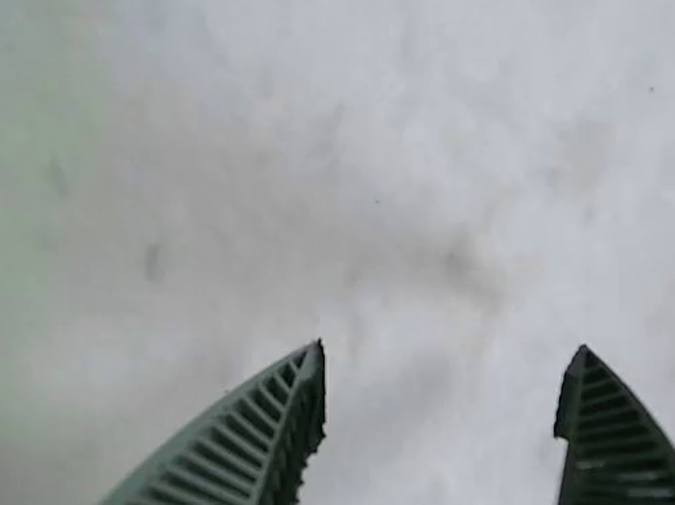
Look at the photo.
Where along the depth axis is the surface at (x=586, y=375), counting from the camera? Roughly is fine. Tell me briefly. Somewhere near 11 cm.
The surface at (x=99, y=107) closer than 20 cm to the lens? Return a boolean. true
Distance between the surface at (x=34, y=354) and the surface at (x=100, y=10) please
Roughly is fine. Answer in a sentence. It comes to 9 cm.
